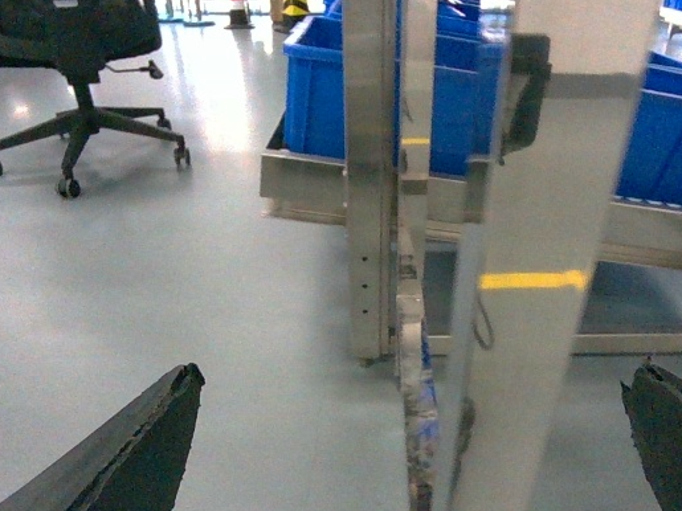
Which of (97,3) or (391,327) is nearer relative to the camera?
(391,327)

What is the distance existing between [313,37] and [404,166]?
41.3 cm

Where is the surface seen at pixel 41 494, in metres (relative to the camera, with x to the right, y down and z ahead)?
(-0.039, 0.031, 0.070)

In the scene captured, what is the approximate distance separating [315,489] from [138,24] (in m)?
1.491

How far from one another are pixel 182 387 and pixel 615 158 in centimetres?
12.8

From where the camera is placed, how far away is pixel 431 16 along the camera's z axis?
22.81 inches

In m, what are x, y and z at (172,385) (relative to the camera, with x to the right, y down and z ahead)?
(-0.029, 0.023, 0.094)

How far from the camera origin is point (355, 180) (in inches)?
29.09

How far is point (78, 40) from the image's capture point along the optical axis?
1479 millimetres

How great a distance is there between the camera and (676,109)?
77.8 cm

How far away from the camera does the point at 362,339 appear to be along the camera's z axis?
885 mm

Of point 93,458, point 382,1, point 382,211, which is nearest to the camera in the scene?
point 93,458

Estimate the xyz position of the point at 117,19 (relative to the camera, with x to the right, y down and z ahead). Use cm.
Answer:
(-65.4, -69.3, 157.4)

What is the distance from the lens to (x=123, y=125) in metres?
1.803

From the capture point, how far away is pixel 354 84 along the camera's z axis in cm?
67.3

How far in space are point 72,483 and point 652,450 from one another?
9.2 centimetres

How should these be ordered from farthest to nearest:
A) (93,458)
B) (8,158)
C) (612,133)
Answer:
(8,158)
(612,133)
(93,458)

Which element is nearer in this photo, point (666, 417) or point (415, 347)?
point (666, 417)

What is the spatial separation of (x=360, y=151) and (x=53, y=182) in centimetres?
136.7

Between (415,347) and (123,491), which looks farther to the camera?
(415,347)

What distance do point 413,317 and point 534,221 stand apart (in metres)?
0.573

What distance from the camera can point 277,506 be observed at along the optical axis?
0.707 m

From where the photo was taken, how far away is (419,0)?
571 millimetres
